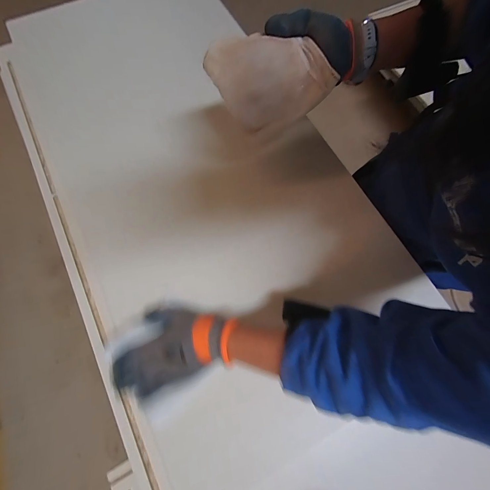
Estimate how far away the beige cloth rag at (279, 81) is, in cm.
34.7
